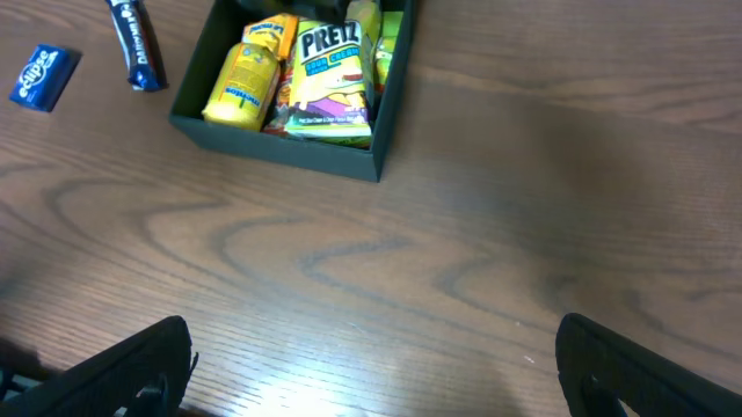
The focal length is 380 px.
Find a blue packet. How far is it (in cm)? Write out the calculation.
Location: (44, 75)
Opposite edges: (28, 106), (60, 47)
Apparent size = sqrt((60 - 28)^2 + (106 - 47)^2) = 67 px
Actual size ≈ 8.0 cm
Depth = focal length * actual size / apparent size = 380 * 8.0 / 67 = 45.4 cm
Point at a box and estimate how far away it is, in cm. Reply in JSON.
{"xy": [354, 162], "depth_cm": 34.9}
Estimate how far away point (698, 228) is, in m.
0.359
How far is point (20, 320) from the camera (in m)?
0.385
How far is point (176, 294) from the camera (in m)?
0.380
